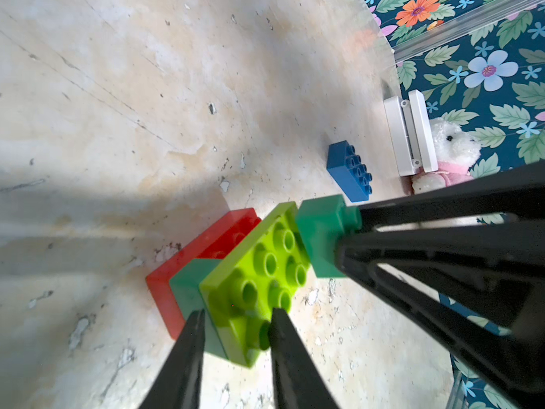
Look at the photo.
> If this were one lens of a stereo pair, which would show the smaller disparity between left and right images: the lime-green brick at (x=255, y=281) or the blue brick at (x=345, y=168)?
the blue brick
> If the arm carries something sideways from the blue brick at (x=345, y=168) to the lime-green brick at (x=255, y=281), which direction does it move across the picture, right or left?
left
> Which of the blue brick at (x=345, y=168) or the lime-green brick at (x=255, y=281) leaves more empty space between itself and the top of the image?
the lime-green brick
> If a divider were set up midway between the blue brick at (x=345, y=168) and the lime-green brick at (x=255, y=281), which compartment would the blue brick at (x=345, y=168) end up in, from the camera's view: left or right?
right
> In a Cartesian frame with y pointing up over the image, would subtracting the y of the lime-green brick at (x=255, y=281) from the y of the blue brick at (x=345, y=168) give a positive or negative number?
positive
